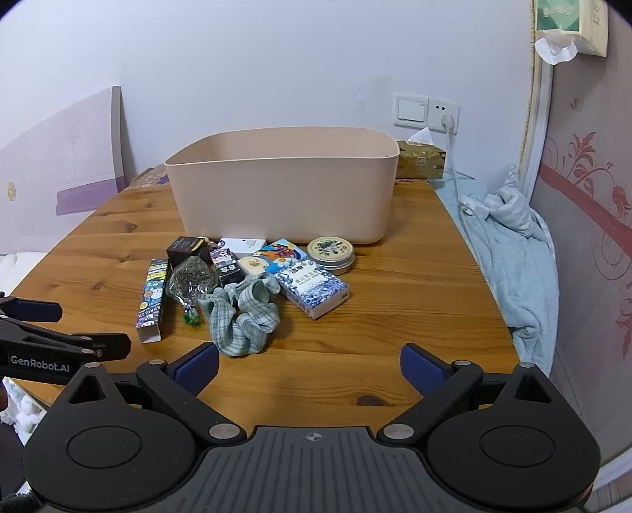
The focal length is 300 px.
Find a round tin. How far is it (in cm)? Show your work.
Position in the image: (332, 253)
Edges: (311, 240), (352, 264)
Size in pixels = √((352 − 311)² + (264 − 240)²) = 48 px
Physical size ≈ 5.5 cm
Distance from the camera = focal length × physical size ÷ size in pixels = 300 × 5.5 ÷ 48 = 34.4 cm
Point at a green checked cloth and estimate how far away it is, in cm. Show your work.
Position in the image: (242, 335)
Edges: (235, 284), (260, 351)
Size in pixels = √((260 − 235)² + (351 − 284)²) = 72 px
Physical size ≈ 6.1 cm
Distance from the camera = focal length × physical size ÷ size in pixels = 300 × 6.1 ÷ 72 = 25.4 cm
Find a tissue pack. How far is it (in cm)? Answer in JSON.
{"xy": [308, 285], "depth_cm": 27.9}
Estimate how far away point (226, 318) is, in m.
0.236
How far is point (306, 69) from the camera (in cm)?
59.6
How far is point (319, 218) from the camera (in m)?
0.337
